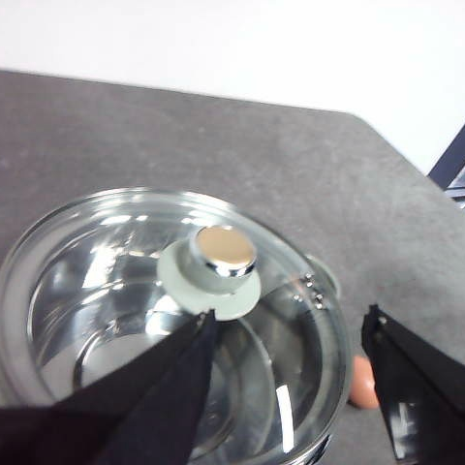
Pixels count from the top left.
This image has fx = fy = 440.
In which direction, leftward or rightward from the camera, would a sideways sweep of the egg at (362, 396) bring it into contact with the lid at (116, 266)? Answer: Leftward.
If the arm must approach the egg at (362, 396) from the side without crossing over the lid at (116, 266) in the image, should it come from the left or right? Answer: Right.
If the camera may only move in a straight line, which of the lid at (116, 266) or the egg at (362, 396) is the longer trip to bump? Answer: The lid.
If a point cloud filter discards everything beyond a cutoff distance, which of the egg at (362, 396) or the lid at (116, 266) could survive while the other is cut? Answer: The egg.
